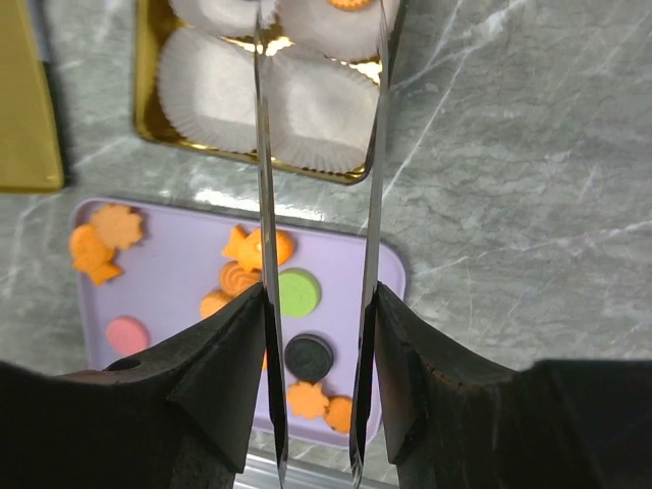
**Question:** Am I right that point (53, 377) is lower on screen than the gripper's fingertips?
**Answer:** Yes.

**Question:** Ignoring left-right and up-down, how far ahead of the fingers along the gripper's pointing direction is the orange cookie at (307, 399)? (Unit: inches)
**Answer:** Around 1.8 in to go.

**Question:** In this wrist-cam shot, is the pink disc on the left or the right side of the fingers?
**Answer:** Left for the pink disc.

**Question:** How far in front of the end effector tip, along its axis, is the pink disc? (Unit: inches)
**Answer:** 4.0 in ahead.

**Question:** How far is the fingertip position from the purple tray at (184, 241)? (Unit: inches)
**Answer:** approx 9.8 in

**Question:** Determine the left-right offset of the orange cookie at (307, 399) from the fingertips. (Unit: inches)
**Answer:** It's 0.8 in left.

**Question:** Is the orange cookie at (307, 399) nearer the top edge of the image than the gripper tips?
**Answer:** No.

